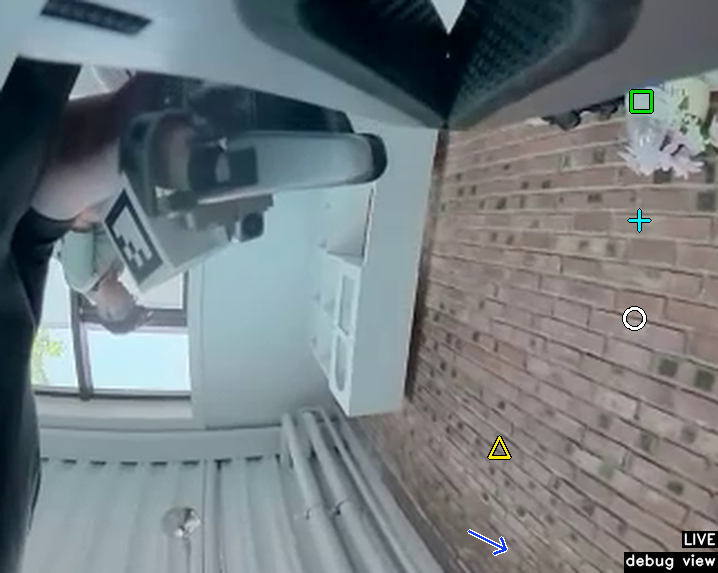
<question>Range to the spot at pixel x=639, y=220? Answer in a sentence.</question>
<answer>From the viewpoint of this photo, the spot at pixel x=639, y=220 is 562 millimeters away.</answer>
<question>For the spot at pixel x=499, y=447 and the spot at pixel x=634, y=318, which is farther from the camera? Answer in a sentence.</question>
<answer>Of the two, the spot at pixel x=499, y=447 and the spot at pixel x=634, y=318, the farther is the spot at pixel x=499, y=447.</answer>
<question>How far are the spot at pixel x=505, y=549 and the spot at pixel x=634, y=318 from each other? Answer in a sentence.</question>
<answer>The spot at pixel x=505, y=549 and the spot at pixel x=634, y=318 are 904 millimeters apart.</answer>
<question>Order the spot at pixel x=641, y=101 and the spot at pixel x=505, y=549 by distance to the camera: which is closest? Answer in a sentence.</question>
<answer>In the depth comparison of the spot at pixel x=641, y=101 and the spot at pixel x=505, y=549, the closer one is the spot at pixel x=641, y=101.</answer>
